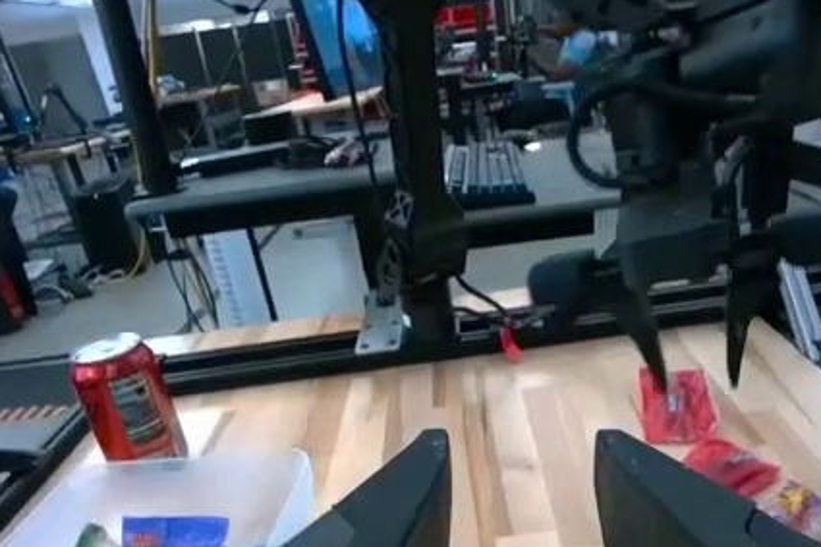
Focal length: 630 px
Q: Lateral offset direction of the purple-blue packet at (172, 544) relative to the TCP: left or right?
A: Left
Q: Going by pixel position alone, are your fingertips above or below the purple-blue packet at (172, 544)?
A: Above
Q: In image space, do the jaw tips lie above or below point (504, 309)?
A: Below
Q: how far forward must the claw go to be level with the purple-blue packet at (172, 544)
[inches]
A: 10.2 in
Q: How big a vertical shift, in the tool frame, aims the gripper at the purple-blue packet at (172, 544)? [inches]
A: 8.6 in down
